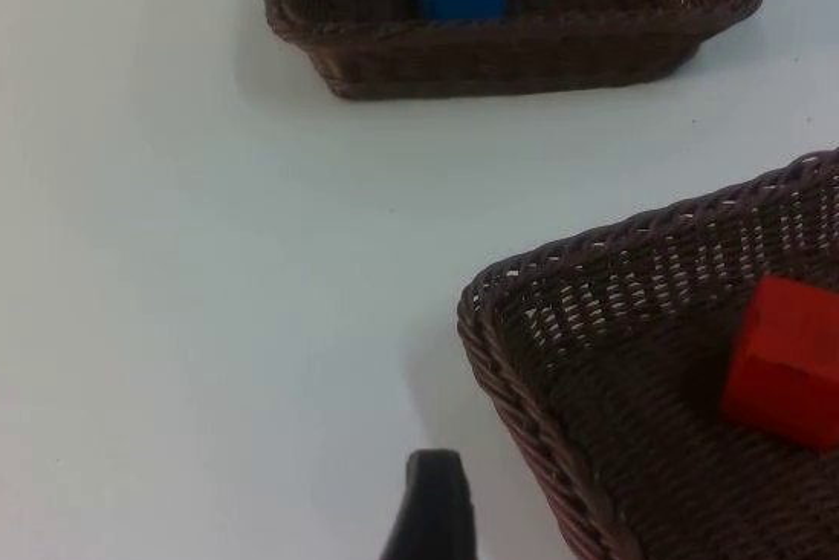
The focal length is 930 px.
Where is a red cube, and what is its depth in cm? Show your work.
Location: (783, 384)
Edge pixels: (776, 435), (813, 288)
Size in pixels = sqrt((813 - 776)**2 + (435 - 288)**2) = 152 px
Actual size ~ 6.7 cm
Distance from the camera = focal length * actual size / size in pixels = 930 * 6.7 / 152 = 41.0 cm
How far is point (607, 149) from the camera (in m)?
0.57
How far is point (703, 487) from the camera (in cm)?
41.6
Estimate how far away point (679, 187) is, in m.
0.54
